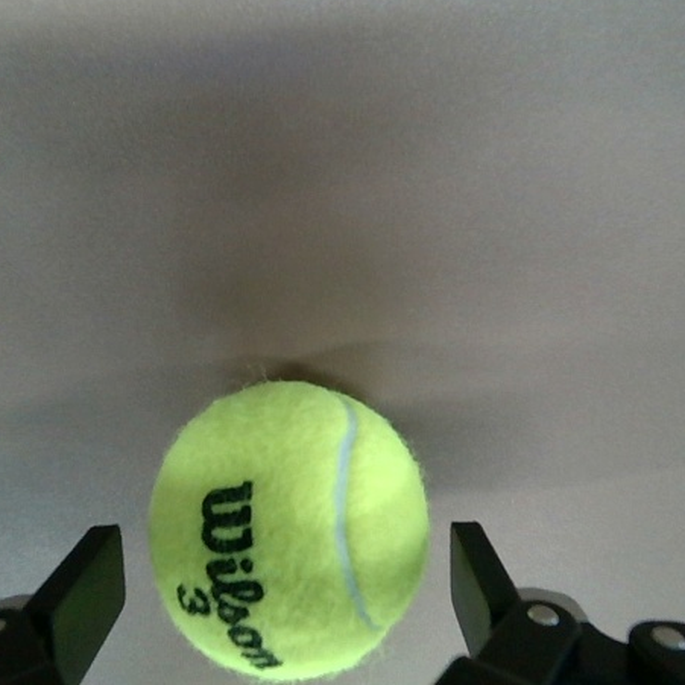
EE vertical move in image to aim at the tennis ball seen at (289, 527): Up.
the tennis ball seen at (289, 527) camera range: 11.2 cm.
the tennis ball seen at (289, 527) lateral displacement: 0.3 cm right.
